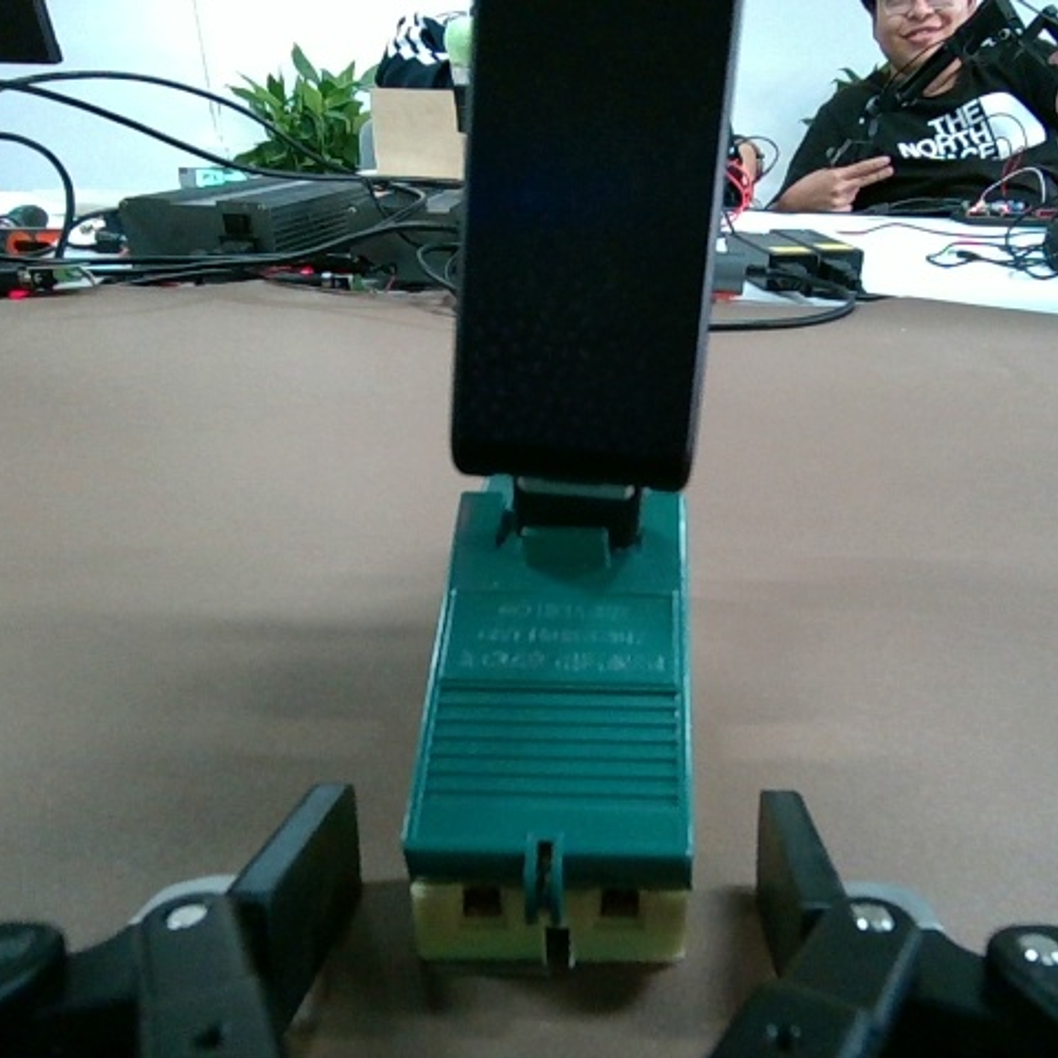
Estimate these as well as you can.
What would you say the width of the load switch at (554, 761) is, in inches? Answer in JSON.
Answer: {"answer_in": 1.8}
